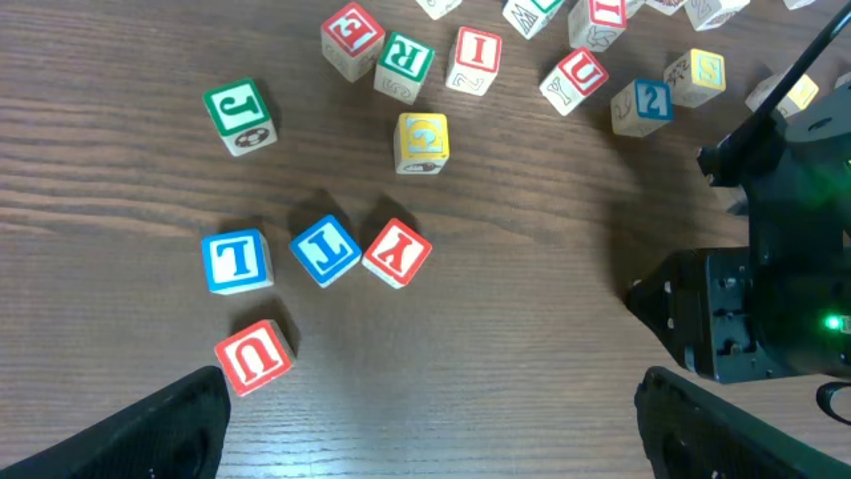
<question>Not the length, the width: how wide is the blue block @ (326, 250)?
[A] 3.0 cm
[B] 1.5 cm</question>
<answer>[A]</answer>
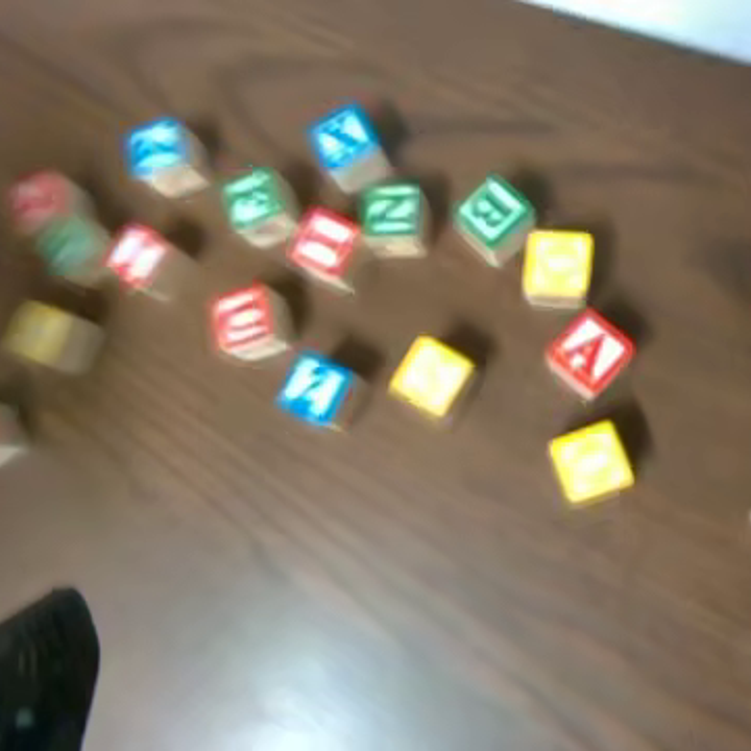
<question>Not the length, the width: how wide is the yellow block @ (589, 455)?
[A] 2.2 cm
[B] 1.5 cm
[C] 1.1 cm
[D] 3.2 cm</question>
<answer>[D]</answer>
